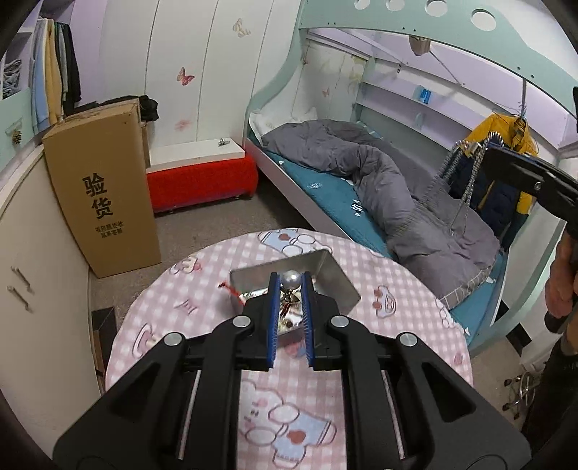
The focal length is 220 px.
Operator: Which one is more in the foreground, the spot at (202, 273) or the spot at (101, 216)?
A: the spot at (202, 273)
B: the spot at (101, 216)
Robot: A
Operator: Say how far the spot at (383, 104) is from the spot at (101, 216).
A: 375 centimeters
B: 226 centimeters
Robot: B
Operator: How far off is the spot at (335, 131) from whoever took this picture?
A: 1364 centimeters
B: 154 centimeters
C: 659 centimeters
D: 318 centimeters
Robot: B
